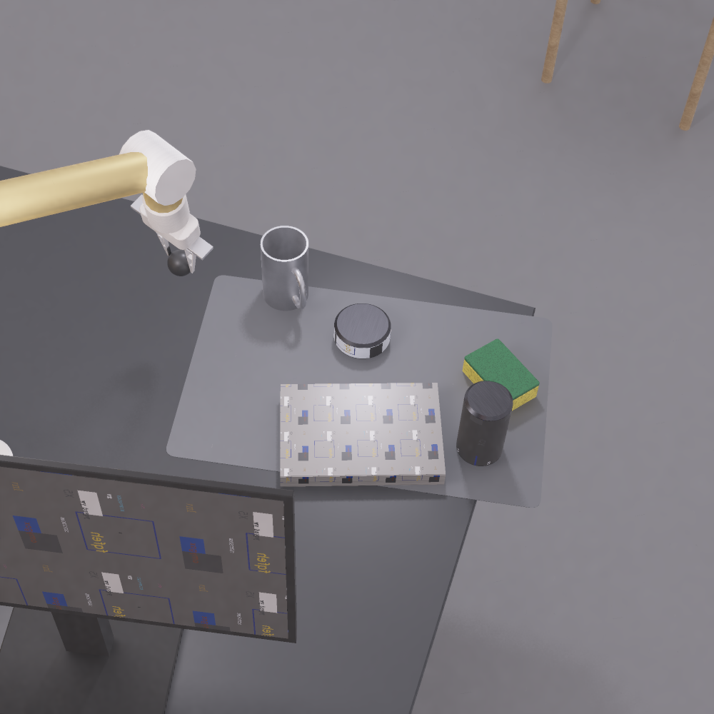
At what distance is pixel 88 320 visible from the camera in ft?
6.13

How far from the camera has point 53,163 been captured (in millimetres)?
3016

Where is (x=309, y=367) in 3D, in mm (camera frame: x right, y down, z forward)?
(-70, 15, 1829)

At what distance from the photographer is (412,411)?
175.5 centimetres

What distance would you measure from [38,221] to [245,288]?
366mm

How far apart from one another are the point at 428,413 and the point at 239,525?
1.952 feet

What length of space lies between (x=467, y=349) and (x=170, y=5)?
1938mm

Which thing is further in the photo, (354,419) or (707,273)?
(707,273)

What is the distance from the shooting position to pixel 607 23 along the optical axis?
11.186 ft

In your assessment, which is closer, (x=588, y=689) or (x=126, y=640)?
(x=126, y=640)

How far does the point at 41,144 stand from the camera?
3.06 meters

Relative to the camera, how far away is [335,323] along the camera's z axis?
1838mm

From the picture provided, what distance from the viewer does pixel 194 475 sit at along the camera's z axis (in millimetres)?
1712

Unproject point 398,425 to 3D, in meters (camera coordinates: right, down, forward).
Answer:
(0.059, 0.097, 1.739)

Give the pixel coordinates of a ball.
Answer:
(178, 263)

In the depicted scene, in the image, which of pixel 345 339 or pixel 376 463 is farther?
pixel 345 339

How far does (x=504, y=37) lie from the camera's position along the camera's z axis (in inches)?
132.23

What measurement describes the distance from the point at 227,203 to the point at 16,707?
1.66 m
